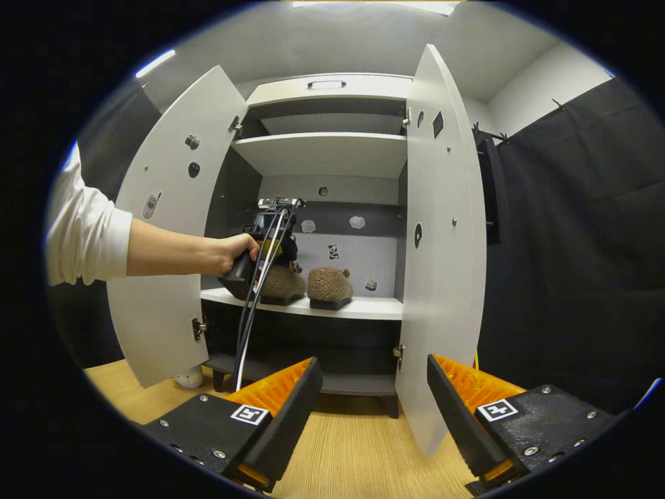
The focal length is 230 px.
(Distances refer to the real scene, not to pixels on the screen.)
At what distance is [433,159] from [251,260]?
1.043ft

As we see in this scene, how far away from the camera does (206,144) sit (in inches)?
16.13

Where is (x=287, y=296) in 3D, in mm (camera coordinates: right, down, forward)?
(-97, 109, 447)

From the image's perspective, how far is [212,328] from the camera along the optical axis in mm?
498

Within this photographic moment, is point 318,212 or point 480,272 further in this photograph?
point 318,212

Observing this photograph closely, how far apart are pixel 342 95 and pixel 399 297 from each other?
0.671 m

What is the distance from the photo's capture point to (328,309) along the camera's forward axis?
1.395ft

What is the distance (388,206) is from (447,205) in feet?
1.701

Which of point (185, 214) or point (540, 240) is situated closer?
point (185, 214)

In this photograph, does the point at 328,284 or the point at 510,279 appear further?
the point at 510,279

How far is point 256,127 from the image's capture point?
617 millimetres

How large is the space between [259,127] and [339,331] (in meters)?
0.825

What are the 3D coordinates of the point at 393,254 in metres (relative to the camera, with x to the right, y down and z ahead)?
(0.197, 0.019, 0.703)

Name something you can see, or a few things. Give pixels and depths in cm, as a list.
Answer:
- shoe cabinet (327,208): 74.3 cm

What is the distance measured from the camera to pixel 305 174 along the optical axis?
2.478ft

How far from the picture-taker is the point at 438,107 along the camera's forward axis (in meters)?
0.228

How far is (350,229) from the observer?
0.728 m

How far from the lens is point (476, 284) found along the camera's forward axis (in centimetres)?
15.0
